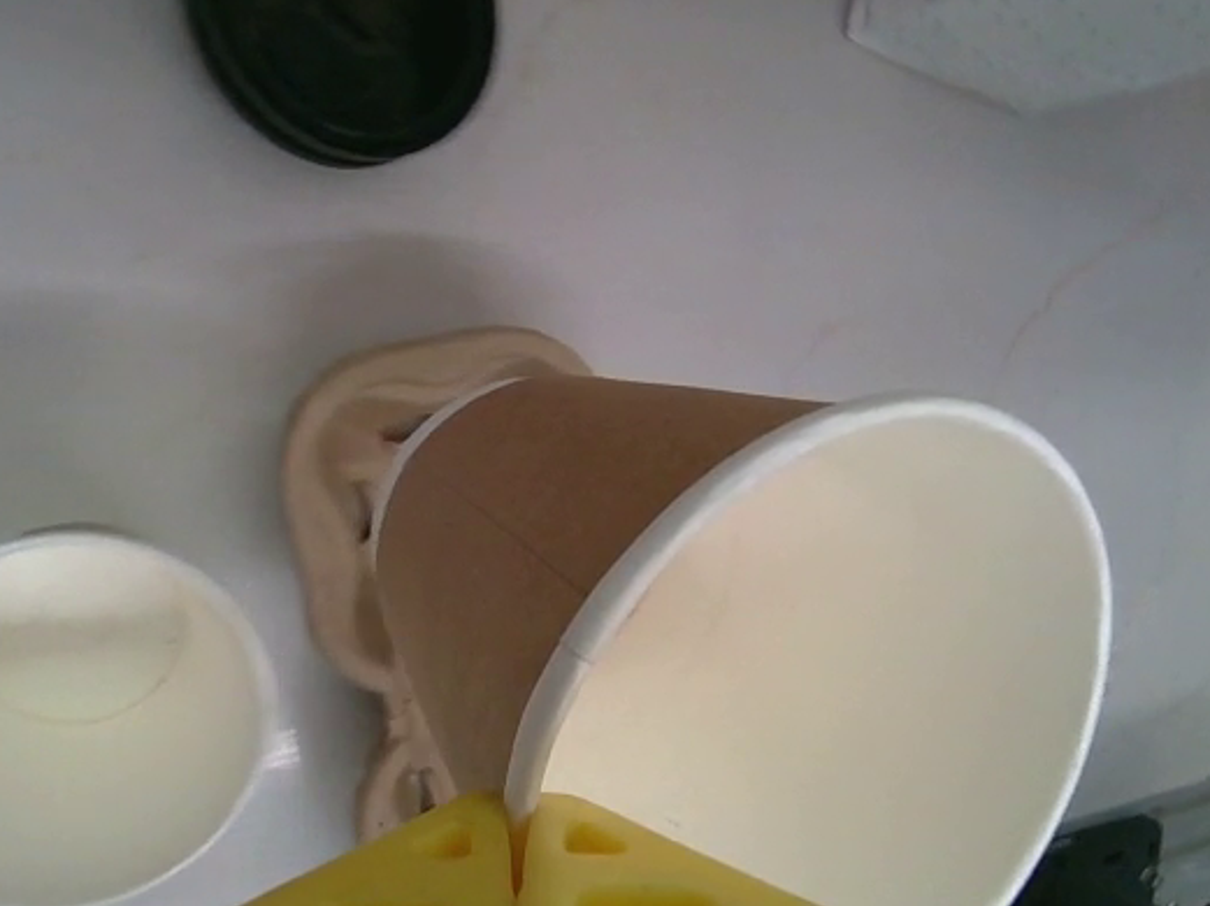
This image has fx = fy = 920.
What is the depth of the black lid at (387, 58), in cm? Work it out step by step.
Physical size ≈ 8.8 cm
Opposite edges: (203, 58), (491, 58)
Size in the image = 491 − 203 = 288 px
Depth = focal length × physical size / size in the image = 920 × 8.8 / 288 = 28.1 cm
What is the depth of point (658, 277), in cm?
34.6
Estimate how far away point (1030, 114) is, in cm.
41.1
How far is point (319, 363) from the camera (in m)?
0.298
